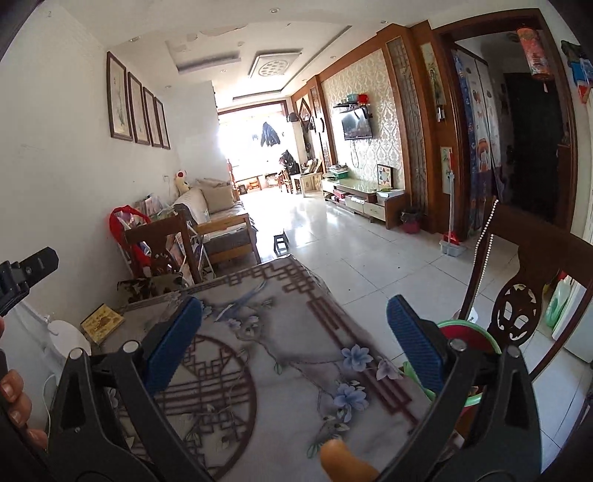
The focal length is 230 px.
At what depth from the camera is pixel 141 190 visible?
158.2cm

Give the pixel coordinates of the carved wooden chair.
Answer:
[519, 307]

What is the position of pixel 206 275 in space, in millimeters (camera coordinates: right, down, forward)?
(-793, 387, 1917)

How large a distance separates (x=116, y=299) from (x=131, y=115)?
5.210ft

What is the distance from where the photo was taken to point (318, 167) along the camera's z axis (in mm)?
4738

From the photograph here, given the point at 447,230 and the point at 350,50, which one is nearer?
the point at 447,230

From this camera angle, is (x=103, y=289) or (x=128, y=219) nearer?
(x=103, y=289)

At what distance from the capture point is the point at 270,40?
2.016 meters

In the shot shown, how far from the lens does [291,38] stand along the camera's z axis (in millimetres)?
2054

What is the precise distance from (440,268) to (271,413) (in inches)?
74.33

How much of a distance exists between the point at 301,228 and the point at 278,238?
0.557m

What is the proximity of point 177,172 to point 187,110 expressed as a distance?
1.024 metres

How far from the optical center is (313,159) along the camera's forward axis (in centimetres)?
497.7

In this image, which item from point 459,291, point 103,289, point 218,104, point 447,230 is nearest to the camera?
point 103,289

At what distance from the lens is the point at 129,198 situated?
4.369 feet

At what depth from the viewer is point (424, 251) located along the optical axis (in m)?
1.962

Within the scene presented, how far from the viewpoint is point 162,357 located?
0.068 meters

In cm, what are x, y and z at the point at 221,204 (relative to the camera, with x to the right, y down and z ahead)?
(-116.1, -44.8, 345.9)
